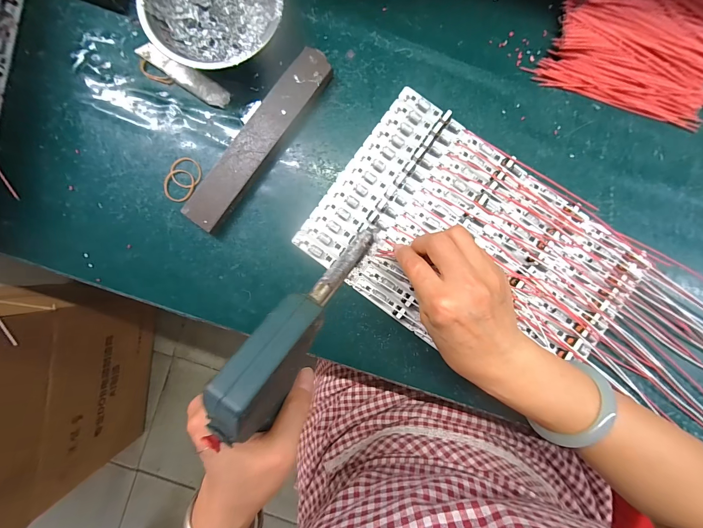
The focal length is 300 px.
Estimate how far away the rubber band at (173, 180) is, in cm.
29.9
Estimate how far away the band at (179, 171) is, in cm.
29.9
